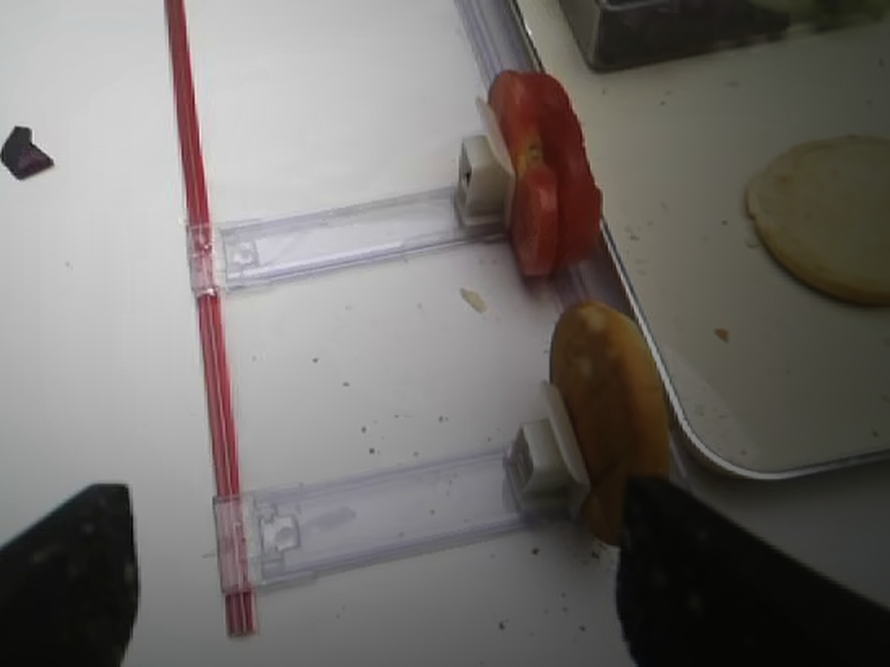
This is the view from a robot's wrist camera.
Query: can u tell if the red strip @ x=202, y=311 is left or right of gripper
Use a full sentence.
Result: Relative to the end effector, the red strip @ x=202, y=311 falls on the left.
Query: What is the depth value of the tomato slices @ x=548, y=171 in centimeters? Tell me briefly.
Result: The scene depth at the tomato slices @ x=548, y=171 is 33.0 centimeters.
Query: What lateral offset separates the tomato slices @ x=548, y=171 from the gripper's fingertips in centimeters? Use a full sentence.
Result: Seen from the wrist camera, the tomato slices @ x=548, y=171 are offset from the fingertips by 7.4 centimeters to the right.
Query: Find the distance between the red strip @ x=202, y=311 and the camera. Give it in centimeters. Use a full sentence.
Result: The red strip @ x=202, y=311 lies at roughly 37.3 centimeters from the camera.
